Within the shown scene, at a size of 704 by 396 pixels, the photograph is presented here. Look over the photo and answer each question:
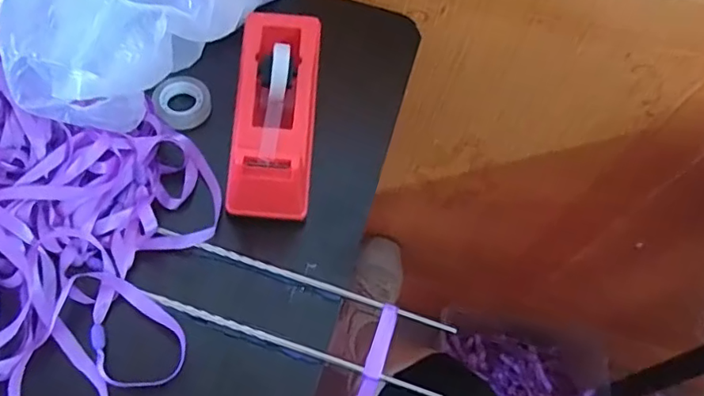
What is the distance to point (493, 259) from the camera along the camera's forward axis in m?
0.979

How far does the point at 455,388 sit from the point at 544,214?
1.328ft

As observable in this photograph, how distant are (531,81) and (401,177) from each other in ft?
0.786

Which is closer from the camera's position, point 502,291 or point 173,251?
point 173,251

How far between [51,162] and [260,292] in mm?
179

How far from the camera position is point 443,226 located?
102.4 centimetres

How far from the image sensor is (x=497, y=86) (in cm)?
65.4

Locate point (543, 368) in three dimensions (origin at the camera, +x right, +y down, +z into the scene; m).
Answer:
(0.346, 0.312, 1.062)

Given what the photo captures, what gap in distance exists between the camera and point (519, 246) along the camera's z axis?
93.1cm

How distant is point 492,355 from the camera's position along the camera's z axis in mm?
1082

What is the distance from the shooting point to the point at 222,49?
0.478 m

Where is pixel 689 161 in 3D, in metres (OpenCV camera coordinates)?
(0.375, -0.040, 0.682)

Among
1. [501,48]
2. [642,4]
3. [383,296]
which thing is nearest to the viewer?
[642,4]

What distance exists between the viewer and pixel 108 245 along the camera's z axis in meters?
0.379

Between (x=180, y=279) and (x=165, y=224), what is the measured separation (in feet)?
0.175

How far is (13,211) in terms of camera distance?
36.2cm

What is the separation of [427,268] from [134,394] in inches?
31.73

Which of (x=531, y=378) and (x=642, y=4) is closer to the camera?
(x=642, y=4)

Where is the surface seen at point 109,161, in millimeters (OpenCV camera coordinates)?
(-174, -26, 388)

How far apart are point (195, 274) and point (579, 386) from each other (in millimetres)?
889

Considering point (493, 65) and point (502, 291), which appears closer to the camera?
point (493, 65)

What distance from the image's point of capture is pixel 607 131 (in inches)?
26.80

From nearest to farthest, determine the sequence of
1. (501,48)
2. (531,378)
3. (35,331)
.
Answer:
(35,331), (501,48), (531,378)
